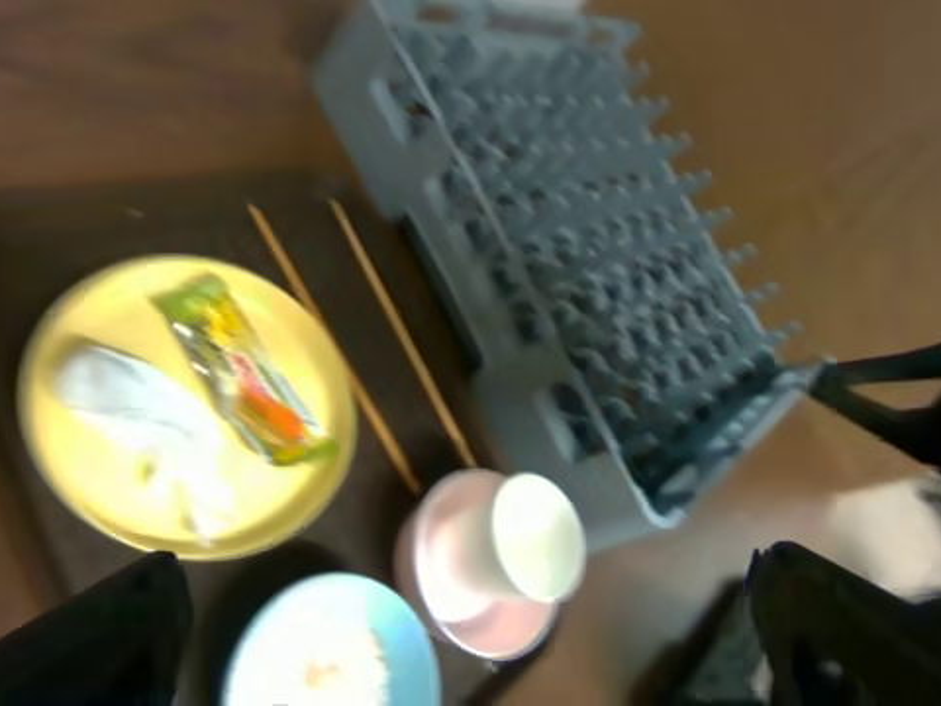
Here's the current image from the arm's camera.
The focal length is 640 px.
Looking at the picture, what's the actual width of the cup?
approximately 10.0 centimeters
